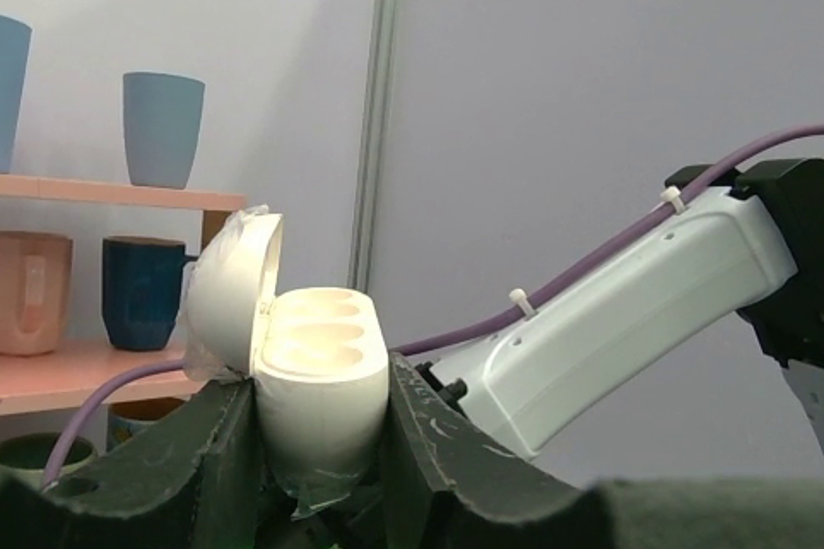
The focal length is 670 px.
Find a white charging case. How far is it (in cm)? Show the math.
Location: (310, 344)
Endpoints: (234, 233), (368, 466)
Size in the image = sqrt((368 - 234)^2 + (466 - 233)^2) = 269 px
Real size: about 4.8 cm
Distance = focal length * real size / size in the image = 670 * 4.8 / 269 = 12.0 cm
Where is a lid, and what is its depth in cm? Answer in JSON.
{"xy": [233, 288], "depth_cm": 11.3}
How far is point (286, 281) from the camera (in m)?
1.021
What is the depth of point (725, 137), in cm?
73.7
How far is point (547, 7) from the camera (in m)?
0.874
